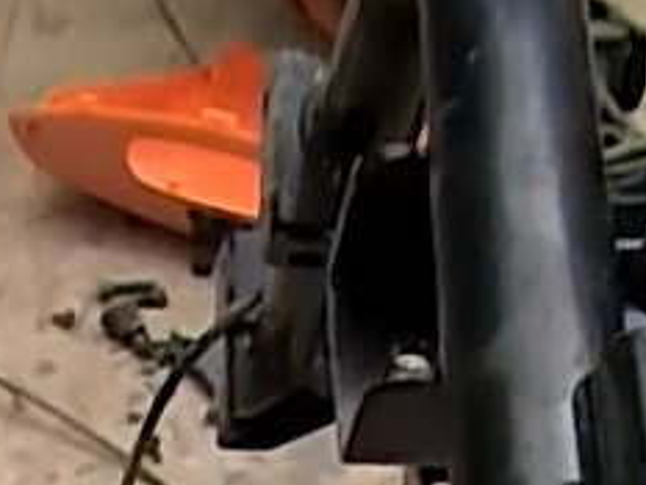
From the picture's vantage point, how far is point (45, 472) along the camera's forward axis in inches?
31.98

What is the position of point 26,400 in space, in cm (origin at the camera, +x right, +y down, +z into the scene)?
(-15.5, 8.2, 83.5)

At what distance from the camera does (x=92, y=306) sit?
0.89 meters

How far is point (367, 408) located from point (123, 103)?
0.68 m

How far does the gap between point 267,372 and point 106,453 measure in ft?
1.48

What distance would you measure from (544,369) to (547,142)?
0.03 metres

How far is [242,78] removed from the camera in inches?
34.70

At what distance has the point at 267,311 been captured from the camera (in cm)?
40.1

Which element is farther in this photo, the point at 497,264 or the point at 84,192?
the point at 84,192

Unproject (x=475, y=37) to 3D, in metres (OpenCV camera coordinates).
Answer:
(0.016, -0.022, 0.184)

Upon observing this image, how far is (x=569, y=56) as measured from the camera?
185mm

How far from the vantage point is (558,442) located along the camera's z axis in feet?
0.53

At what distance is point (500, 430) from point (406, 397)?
1.7 centimetres

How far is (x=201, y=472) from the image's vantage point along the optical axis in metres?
0.82

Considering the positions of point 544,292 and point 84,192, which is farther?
point 84,192

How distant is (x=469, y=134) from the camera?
182 millimetres

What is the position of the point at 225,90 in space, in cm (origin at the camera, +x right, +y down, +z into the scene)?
(-5.4, -8.4, 90.3)

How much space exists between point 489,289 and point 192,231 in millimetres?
749

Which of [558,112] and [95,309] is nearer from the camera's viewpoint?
[558,112]

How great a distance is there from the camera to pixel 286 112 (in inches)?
11.91

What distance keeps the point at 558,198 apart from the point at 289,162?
0.13 m
